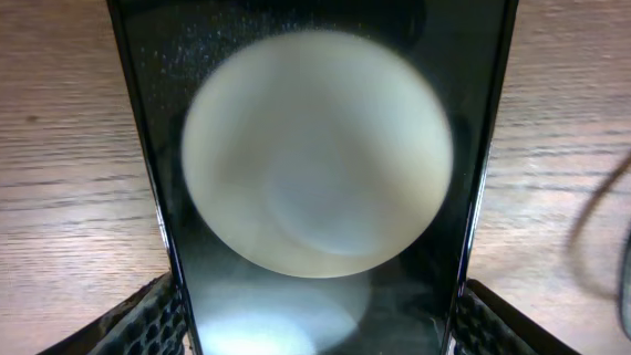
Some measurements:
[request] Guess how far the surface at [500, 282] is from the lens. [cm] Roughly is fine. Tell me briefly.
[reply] From where the picture was taken, the surface at [500, 282] is about 19 centimeters away.
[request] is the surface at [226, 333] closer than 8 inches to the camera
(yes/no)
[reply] yes
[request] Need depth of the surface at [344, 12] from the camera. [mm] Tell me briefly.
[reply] The surface at [344, 12] has a depth from the camera of 67 millimeters.
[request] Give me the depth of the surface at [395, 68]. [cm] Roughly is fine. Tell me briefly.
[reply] From the lens, the surface at [395, 68] is about 7 centimeters away.
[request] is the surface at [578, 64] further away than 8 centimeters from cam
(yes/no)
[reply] yes
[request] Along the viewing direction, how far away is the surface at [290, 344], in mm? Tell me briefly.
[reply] In camera coordinates, the surface at [290, 344] has a depth of 102 millimeters.
